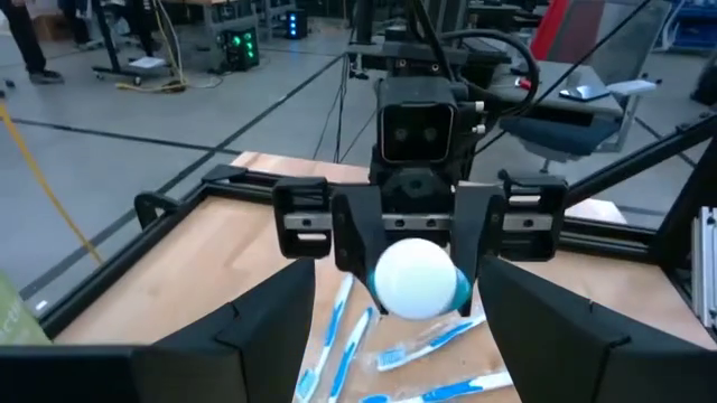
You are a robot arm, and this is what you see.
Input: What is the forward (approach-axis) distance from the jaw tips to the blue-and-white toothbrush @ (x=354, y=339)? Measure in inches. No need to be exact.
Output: 9 inches from the fingertips.
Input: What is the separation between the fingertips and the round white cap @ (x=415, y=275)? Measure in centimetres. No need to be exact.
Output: 1 centimetre from the fingertips.
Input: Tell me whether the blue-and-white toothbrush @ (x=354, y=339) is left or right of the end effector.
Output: Going by the photo, left.
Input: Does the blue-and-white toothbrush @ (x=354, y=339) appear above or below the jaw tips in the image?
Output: The blue-and-white toothbrush @ (x=354, y=339) appears below the jaw tips in the image.
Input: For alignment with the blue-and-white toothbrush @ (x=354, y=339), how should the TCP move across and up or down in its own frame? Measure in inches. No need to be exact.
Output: Move 1 inch left and 9 inches down.
